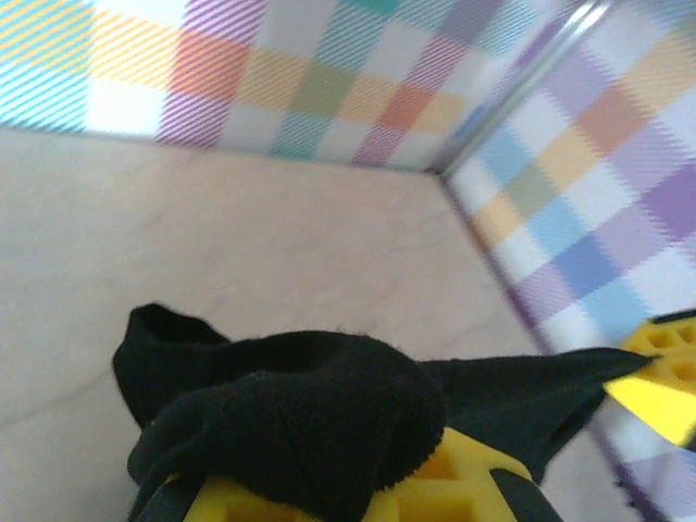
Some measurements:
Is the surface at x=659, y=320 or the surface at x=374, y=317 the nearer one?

the surface at x=659, y=320

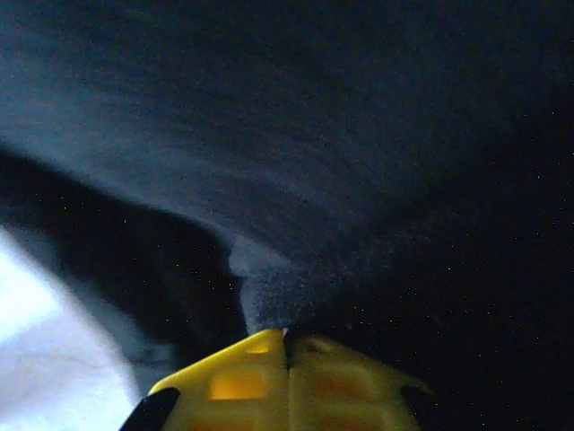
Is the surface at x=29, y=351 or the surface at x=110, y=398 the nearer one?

the surface at x=110, y=398

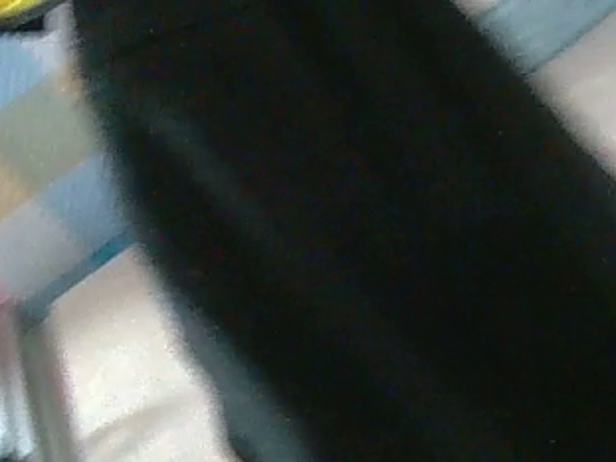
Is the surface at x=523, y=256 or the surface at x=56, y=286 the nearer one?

the surface at x=523, y=256

